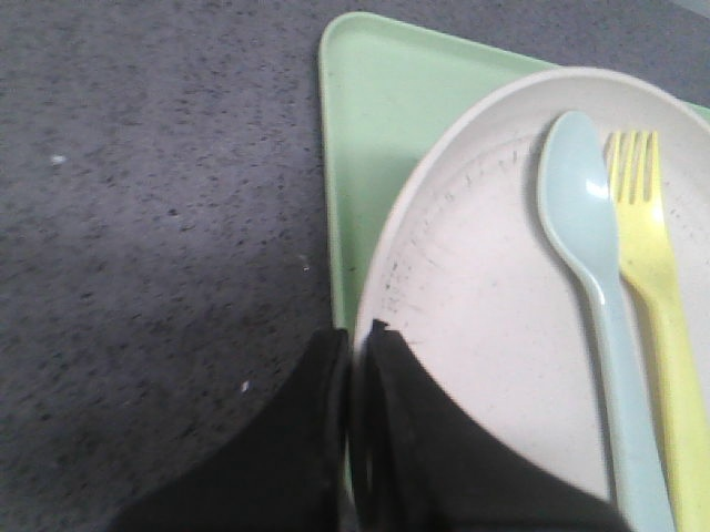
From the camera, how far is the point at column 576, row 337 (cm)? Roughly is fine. I'd estimate 18 centimetres.
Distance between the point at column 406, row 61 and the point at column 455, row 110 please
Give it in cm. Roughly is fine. They're about 4 centimetres apart.
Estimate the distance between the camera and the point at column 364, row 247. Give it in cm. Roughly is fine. About 27 centimetres.
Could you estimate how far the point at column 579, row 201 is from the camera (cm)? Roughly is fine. It's roughly 19 centimetres from the lens.
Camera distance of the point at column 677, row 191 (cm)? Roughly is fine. Depth: 20 centimetres.
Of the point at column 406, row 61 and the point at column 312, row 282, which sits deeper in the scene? Farther: the point at column 406, row 61
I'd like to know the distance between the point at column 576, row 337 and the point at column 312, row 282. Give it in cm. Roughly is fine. It comes to 12 centimetres.
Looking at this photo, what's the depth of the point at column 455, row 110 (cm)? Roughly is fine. It's 33 centimetres away.
